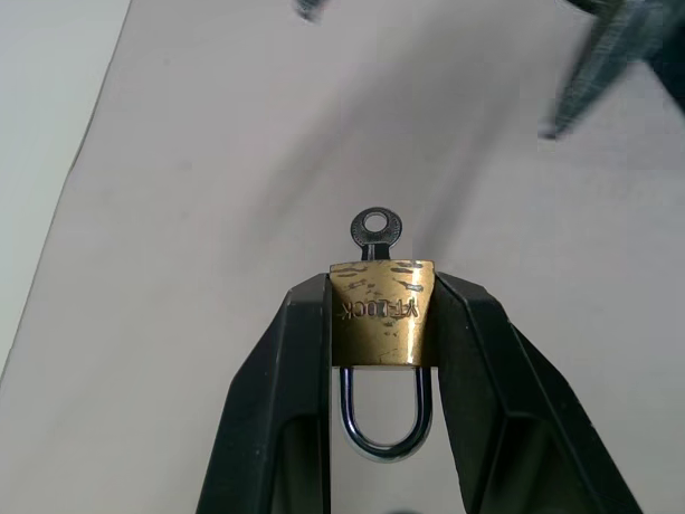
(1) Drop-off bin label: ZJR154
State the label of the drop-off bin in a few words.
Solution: It is ZJR154.
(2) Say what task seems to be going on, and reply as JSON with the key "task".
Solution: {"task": "gripping a padlock that has a key in it"}
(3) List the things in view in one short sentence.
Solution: A brass padlock with a key in it is held between two dark gripper fingers over a pale surface, with blurry dark pointed objects near the top edge.
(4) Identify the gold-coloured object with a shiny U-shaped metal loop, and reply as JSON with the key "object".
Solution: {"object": "padlock"}
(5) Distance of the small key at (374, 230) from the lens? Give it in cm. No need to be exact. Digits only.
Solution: 11
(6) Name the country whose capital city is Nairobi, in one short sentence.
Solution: Nairobi is the capital of Kenya.
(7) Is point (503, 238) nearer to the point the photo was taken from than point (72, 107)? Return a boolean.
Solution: True
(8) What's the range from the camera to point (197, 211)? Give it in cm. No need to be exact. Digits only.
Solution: 24
